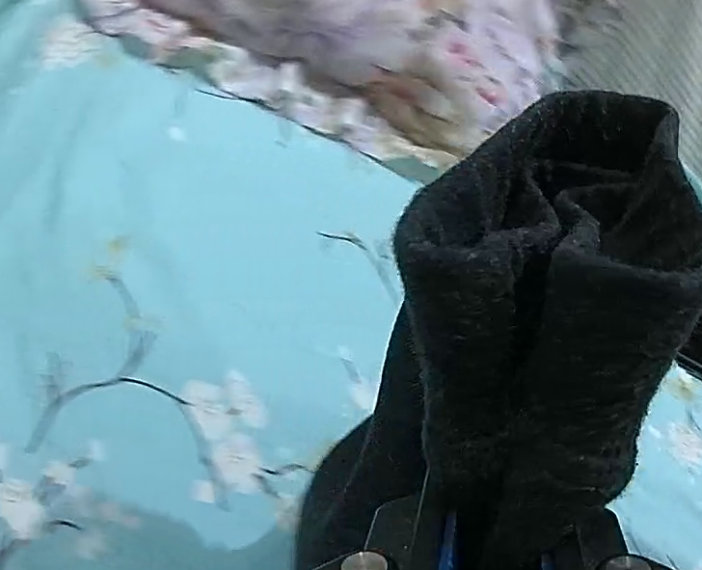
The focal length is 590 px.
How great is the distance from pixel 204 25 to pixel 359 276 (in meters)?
0.228

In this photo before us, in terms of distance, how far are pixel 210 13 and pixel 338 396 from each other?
298mm

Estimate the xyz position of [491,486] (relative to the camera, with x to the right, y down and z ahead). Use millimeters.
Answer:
(21, 32, 87)

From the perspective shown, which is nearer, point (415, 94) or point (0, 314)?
point (0, 314)

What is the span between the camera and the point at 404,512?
0.311 ft

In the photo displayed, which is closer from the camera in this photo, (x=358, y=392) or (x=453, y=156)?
(x=358, y=392)

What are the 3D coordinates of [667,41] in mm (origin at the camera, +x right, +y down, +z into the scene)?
(331, -273, 542)

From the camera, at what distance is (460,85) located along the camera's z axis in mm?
468

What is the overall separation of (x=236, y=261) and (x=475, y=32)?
11.59 inches

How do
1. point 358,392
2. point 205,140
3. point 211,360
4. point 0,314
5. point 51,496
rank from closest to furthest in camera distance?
point 51,496
point 0,314
point 211,360
point 358,392
point 205,140

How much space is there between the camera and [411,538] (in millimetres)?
87

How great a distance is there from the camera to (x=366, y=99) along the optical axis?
46.3cm

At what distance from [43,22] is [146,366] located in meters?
0.238

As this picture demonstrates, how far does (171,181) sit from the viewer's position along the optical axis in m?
0.340

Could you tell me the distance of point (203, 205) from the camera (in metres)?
0.344

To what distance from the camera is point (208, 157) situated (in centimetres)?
36.7

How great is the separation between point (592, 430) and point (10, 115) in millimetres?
339

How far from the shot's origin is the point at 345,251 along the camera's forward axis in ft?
1.262

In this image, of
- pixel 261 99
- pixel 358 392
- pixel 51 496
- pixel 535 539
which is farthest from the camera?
pixel 261 99

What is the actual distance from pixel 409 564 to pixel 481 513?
16mm

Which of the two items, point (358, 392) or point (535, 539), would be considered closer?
point (535, 539)

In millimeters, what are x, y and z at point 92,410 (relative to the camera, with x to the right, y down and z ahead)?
(-116, 52, 239)

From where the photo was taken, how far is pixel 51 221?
0.920 ft
